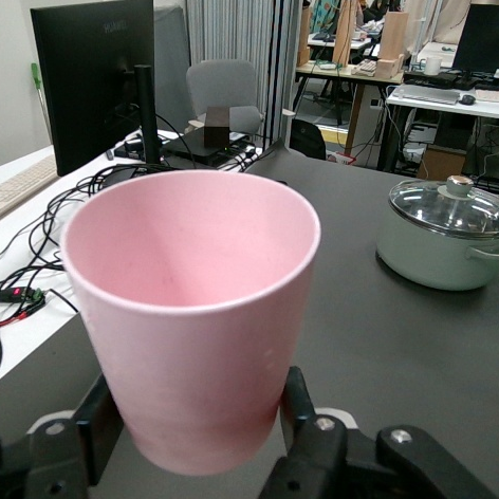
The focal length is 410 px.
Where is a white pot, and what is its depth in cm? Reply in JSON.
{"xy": [444, 239], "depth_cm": 72.7}
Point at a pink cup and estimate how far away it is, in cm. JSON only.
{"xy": [188, 263], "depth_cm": 15.0}
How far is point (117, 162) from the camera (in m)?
1.317
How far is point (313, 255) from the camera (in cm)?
9.7
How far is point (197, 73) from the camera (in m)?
2.154
